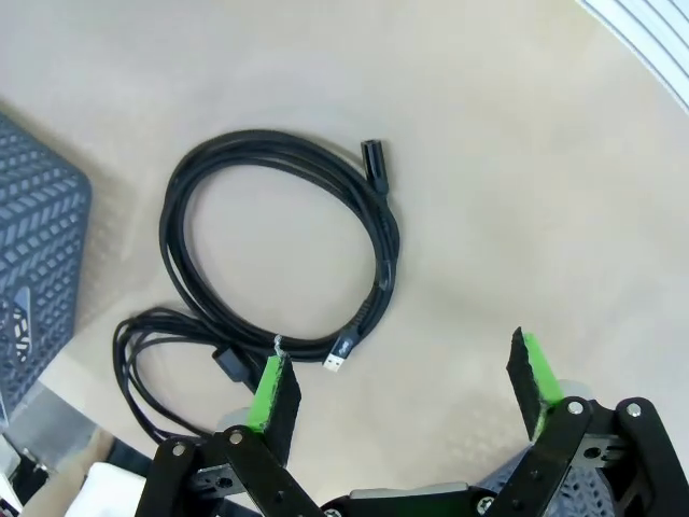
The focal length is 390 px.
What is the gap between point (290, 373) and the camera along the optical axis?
5.46 inches

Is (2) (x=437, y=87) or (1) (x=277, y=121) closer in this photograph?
(2) (x=437, y=87)

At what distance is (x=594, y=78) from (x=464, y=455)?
0.328 m

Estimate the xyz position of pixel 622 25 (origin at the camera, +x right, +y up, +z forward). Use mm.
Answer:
(175, 152, 168)

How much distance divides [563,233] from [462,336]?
103 mm

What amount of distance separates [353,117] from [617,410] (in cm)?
20.0

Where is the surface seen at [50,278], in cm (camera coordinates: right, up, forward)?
(-23.7, -1.1, 24.9)

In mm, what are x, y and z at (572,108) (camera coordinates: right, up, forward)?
(138, 96, 198)

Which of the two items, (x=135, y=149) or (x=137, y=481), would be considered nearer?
(x=135, y=149)

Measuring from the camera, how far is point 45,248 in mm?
226

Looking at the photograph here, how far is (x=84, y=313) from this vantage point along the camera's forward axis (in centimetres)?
32.0

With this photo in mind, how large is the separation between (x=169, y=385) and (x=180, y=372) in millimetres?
27

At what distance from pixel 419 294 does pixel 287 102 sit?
152 mm

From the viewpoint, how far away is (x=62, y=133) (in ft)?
0.806

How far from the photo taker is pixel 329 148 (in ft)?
0.754

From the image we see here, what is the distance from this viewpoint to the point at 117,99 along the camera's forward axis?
231mm

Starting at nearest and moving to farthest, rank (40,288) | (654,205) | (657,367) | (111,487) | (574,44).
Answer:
(574,44) → (654,205) → (40,288) → (657,367) → (111,487)

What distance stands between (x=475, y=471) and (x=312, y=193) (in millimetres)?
304

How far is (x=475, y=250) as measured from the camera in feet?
0.804

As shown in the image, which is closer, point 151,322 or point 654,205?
point 654,205

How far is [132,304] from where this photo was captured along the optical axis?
303 mm

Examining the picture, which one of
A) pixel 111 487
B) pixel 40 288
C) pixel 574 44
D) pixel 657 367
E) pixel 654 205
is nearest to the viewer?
pixel 574 44

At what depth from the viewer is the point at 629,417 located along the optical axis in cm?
8.0
